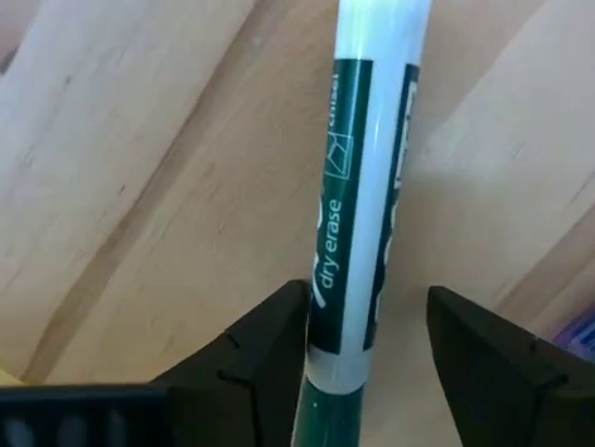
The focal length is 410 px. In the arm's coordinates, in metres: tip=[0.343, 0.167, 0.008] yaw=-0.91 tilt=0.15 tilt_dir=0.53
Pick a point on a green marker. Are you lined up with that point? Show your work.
Green marker: at (368, 216)
Going straight down, the gripper lands at: (369, 302)
Gap right in the image ~ -0.003 m
Gap up in the image ~ 0.026 m
Image right, in the arm's axes = (cos(yaw), sin(yaw)) = (cos(-0.91), sin(-0.91)) = (0.614, -0.790)
Image up, in the arm's axes = (-sin(yaw), cos(yaw)) = (0.790, 0.614)
Move = gap right * image right + gap up * image up = -0.003 * (0.614, -0.790) + 0.026 * (0.790, 0.614) = (0.019, 0.018) m
Target = tip + move = (0.343, 0.167) + (0.019, 0.018) = (0.362, 0.185) m
Length of the move = sqrt(0.019**2 + 0.018**2) = 0.026 m
Lined up (within 0.02 m)? 0.026 >= 0.02, so no
